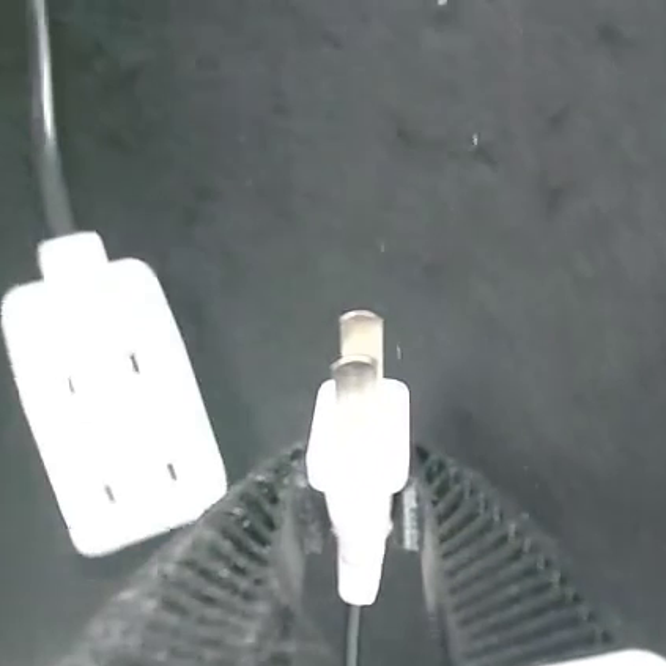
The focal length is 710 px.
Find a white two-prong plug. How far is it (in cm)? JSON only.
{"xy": [356, 446], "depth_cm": 11.3}
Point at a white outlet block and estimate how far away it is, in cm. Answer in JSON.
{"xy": [111, 413], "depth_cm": 14.9}
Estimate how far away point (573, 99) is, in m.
0.17
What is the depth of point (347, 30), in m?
0.16
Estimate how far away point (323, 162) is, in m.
0.16
